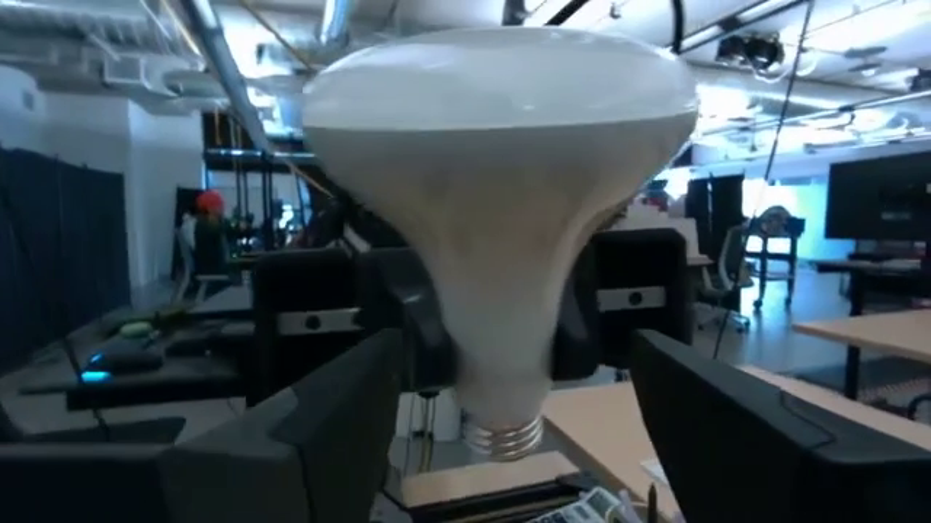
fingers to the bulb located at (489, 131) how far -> The bulb located at (489, 131) is 49 mm away.
